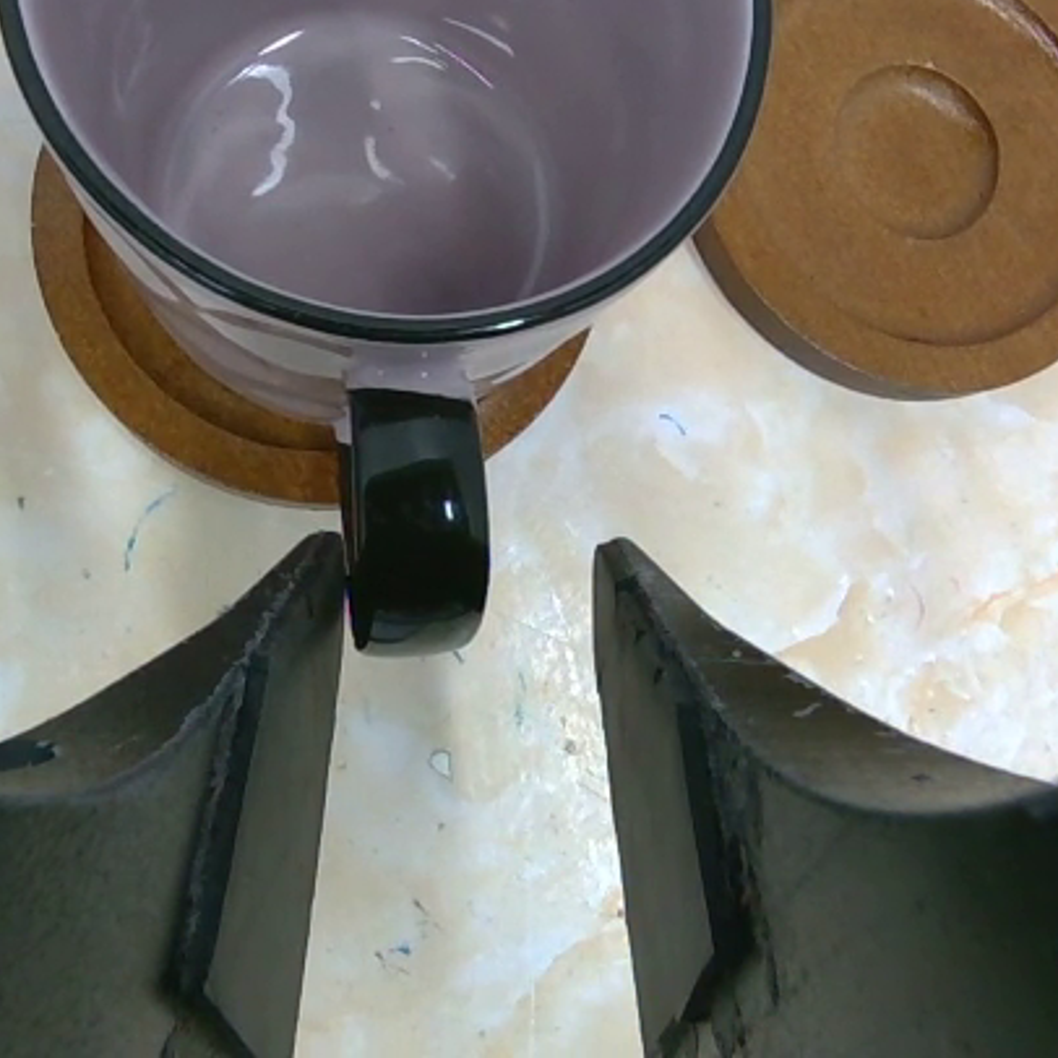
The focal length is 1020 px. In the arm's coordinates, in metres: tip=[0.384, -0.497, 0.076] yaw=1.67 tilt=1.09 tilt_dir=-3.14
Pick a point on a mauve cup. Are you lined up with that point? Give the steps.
Mauve cup: pixel (389, 82)
Where the gripper would land if it went straight down: (470, 565)
Error right in the image ≈ -0.012 m
Error up in the image ≈ 0.092 m
Image right, in the arm's axes = (cos(yaw), sin(yaw)) = (cos(1.67), sin(1.67)) = (-0.099, 0.995)
Image up, in the arm's axes = (-sin(yaw), cos(yaw)) = (-0.995, -0.099)
Move = error right * image right + error up * image up = -0.012 * (-0.099, 0.995) + 0.092 * (-0.995, -0.099) = (-0.090, -0.021) m
New position = tip + move = (0.384, -0.497) + (-0.090, -0.021) = (0.294, -0.518) m
Length of the move = sqrt((-0.090)^2 + (-0.021)^2) = 0.092 m
Lined up (within 0.02 m)? 0.092 >= 0.02, so no
